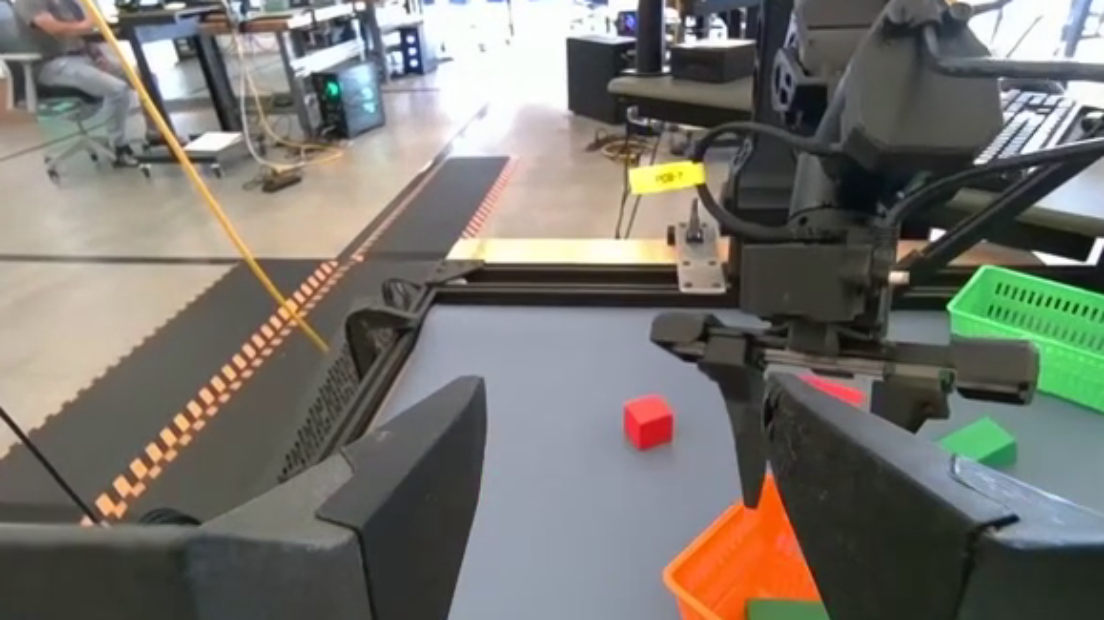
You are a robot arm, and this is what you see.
Suppose the red block located at (x=647, y=411) and the green brick located at (x=982, y=441) swapped positions. From the camera's view, which side of the green brick located at (x=982, y=441) would the red block located at (x=647, y=411) sit on, right or left? -> right
To tow the green brick located at (x=982, y=441) closer to the centre of the photo, which side of it should the rope be tied to, left or right? -> left
